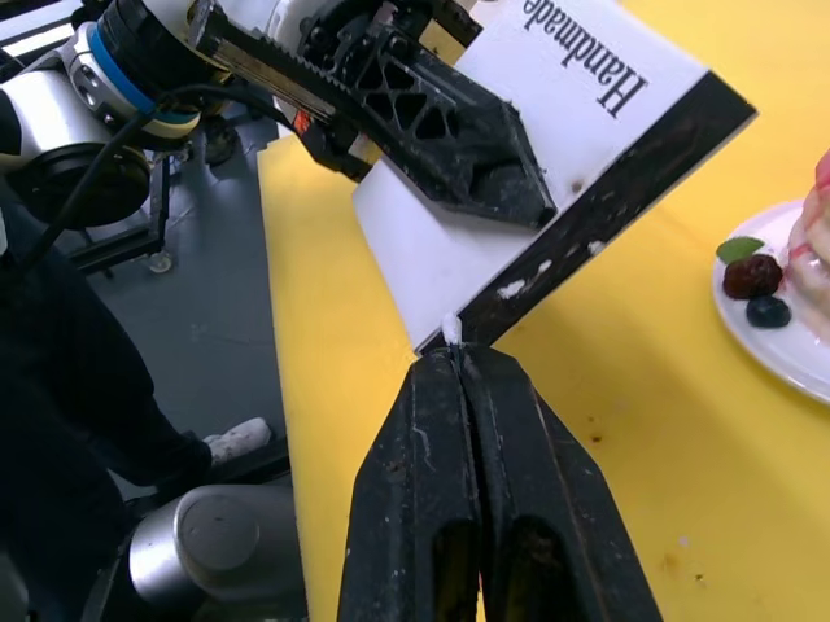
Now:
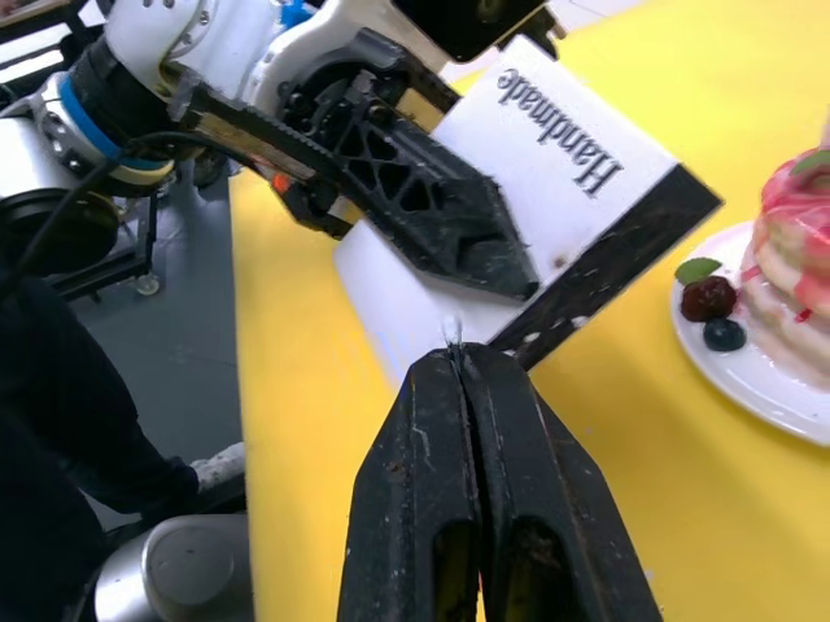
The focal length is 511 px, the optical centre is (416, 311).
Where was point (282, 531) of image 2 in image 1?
[323, 497]
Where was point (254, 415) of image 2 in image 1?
[291, 384]
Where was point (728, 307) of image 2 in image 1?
[773, 285]
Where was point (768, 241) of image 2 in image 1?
[820, 218]
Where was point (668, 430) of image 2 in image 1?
[710, 405]
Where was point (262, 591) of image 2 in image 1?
[306, 553]
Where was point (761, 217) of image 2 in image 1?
[815, 193]
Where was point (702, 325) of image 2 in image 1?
[745, 303]
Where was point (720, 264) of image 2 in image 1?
[765, 243]
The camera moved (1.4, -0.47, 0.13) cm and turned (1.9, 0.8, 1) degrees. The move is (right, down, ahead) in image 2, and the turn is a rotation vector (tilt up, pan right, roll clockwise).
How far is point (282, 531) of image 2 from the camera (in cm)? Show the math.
In image 1: (323, 497)
Lens distortion: small
Corrected for the turn = (323, 497) rotated by (-1.9, -0.8, -1) degrees = (318, 519)
Disparity in x = 318 - 282 = 36 px
Pixels from centre = 318 - 416 = -98 px
Depth = (focal length · move right - pixels from centre · move ahead) / disparity = (511 · 1.4 - (-98) · 0.13) / 36 = (715.4 - (-12.74)) / 36 = 728.14 / 36 = 20.2 cm
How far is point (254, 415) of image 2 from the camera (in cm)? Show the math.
In image 1: (291, 384)
Lens distortion: small
Corrected for the turn = (291, 384) rotated by (-1.9, -0.8, -1) degrees = (284, 404)
Disparity in x = 284 - 254 = 30 px
Pixels from centre = 284 - 416 = -132 px
Depth = (focal length · move right - pixels from centre · move ahead) / disparity = (511 · 1.4 - (-132) · 0.13) / 30 = (715.4 - (-17.16)) / 30 = 732.56 / 30 = 24.4 cm
